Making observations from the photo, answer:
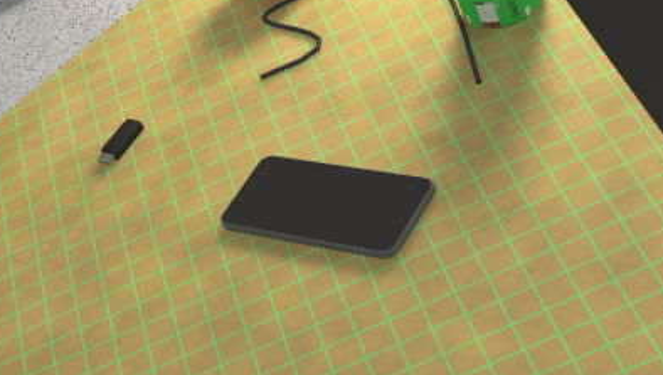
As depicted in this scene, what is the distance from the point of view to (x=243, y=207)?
4.000 feet

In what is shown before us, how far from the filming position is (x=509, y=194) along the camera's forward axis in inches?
45.08

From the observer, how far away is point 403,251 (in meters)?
1.139

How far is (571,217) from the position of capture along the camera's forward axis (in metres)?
1.108
